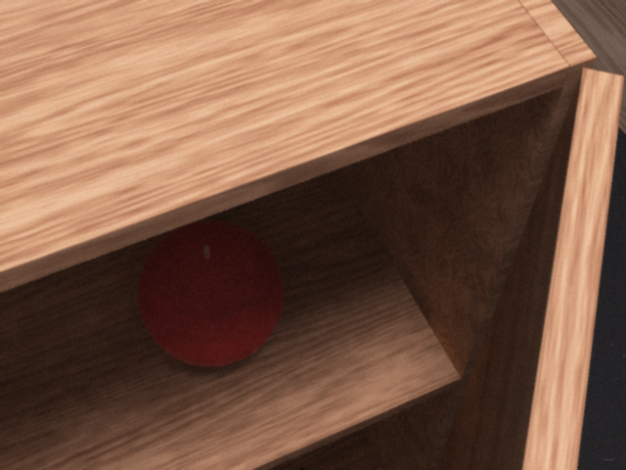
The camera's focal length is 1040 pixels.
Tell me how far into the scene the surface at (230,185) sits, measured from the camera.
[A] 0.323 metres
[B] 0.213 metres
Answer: [A]
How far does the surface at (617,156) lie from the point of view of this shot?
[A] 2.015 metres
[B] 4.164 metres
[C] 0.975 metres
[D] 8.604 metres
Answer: [C]
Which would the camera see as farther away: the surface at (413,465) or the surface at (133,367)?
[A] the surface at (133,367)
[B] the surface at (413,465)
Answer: [B]
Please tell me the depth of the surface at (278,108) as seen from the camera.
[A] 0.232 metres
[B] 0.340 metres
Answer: [B]
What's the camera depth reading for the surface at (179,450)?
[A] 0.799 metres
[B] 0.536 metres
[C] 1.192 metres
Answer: [B]
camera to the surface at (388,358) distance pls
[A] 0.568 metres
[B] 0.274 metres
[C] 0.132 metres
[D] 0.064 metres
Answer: [A]
